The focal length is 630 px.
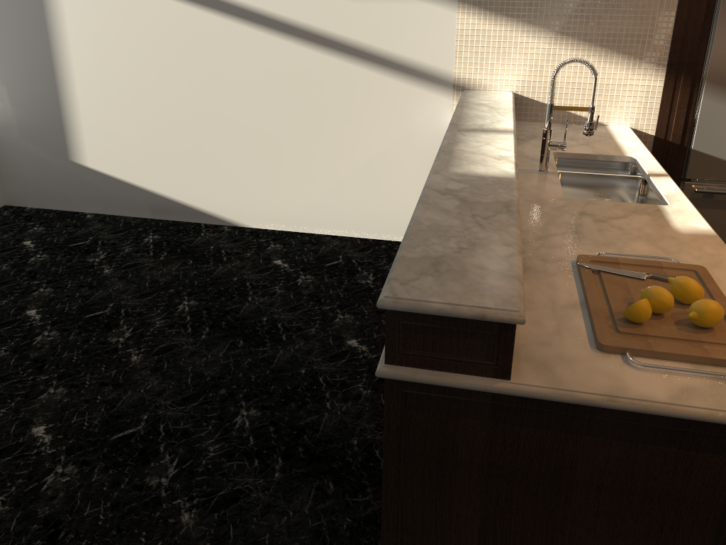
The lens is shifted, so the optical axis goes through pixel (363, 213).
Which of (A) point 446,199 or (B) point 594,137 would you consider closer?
(A) point 446,199

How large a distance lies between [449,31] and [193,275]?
222 centimetres

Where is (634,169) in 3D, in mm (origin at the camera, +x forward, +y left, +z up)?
(3225, -1401, 227)

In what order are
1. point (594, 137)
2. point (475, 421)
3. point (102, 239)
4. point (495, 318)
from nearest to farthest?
point (495, 318), point (475, 421), point (594, 137), point (102, 239)

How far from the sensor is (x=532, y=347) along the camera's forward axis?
156 centimetres

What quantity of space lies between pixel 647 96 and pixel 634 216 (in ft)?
5.56

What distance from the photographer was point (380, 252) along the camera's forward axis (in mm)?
4295

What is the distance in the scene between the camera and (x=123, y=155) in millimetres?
4717

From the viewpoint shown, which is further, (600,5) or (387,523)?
(600,5)

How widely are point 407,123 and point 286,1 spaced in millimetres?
1114

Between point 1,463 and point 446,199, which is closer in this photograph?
point 446,199

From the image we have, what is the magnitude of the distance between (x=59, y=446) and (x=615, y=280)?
2190 mm

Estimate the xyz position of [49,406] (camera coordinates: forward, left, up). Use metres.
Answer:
(2.73, 1.37, -0.84)

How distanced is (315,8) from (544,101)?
1580mm

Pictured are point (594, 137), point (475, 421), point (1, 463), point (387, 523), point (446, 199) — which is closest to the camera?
point (475, 421)

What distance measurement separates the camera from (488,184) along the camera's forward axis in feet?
7.17

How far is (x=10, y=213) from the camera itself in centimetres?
494

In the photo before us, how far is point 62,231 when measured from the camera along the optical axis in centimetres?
459

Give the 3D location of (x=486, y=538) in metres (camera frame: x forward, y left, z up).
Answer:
(1.63, -0.32, -0.84)

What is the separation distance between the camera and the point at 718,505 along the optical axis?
145 centimetres

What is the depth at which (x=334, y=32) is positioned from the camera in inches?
160

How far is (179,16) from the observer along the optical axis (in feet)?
13.9

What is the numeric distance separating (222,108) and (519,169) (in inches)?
90.9
